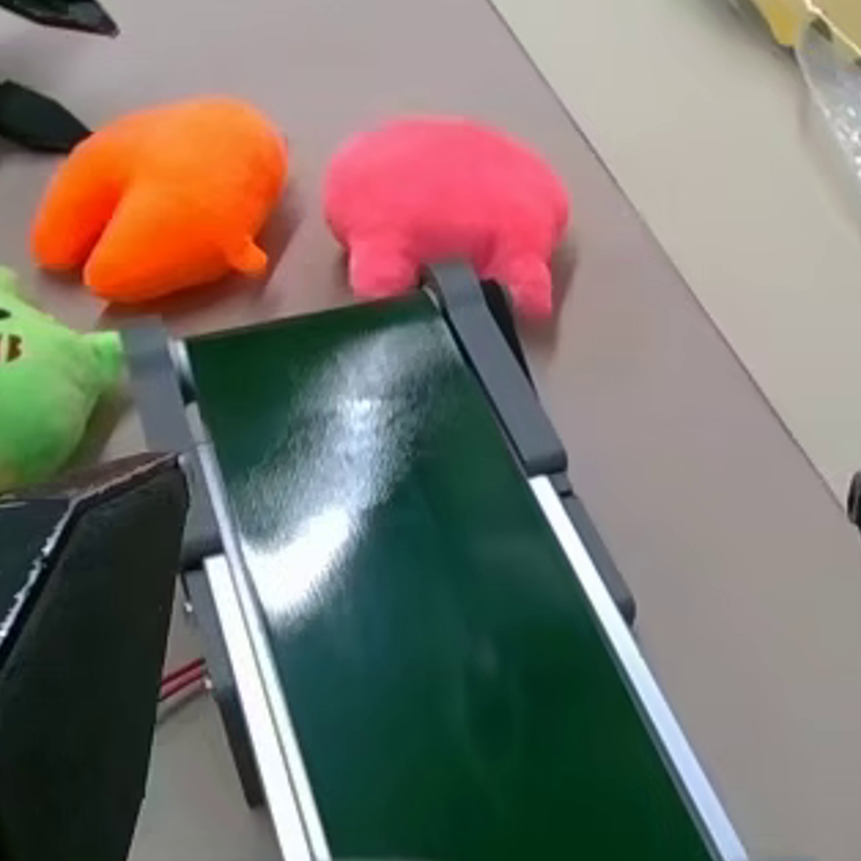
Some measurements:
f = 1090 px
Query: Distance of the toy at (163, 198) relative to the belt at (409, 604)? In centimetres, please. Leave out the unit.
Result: 20.5
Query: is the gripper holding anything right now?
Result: no, nothing that i can see
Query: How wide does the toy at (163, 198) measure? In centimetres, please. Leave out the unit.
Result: 10.4
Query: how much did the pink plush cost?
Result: can't tell from a photo
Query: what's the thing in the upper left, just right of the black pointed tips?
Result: an orange plush toy
